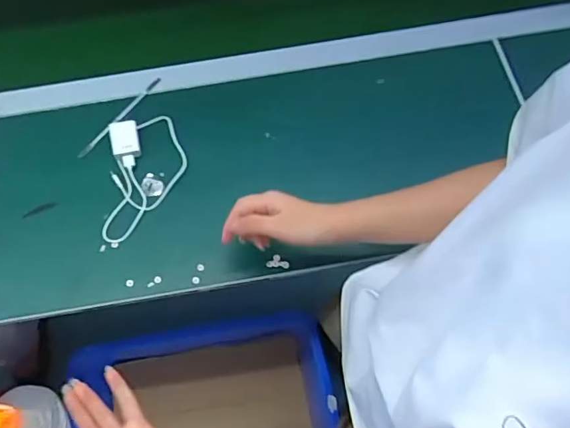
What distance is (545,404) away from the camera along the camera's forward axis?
0.893 feet

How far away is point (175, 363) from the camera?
1.15 metres

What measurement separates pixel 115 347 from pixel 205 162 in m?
0.47

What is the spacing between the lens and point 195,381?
115.0 cm

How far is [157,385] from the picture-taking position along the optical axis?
3.699 ft

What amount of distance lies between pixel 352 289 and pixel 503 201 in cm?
24.6

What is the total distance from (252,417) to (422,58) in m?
0.85

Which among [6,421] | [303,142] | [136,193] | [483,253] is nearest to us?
[483,253]

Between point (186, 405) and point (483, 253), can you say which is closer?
point (483, 253)

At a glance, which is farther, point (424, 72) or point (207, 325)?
point (207, 325)

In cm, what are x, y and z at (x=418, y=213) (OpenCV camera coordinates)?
(12.7, -0.2, 49.8)

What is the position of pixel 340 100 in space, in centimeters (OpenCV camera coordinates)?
(8.1, -16.7, 73.0)

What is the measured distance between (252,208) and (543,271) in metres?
0.29

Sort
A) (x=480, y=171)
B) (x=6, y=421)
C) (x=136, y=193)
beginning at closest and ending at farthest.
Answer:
(x=6, y=421), (x=480, y=171), (x=136, y=193)

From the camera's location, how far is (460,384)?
329mm

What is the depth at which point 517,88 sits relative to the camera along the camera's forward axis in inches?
29.84

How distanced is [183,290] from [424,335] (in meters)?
0.34

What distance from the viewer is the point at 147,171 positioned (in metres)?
0.67

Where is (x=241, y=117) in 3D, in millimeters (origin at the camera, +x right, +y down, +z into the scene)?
(-63, -140, 705)

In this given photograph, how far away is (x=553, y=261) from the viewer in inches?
11.49

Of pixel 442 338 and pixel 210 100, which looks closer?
pixel 442 338

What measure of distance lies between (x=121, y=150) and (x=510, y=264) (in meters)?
0.51

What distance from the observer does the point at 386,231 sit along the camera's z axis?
51.2 centimetres
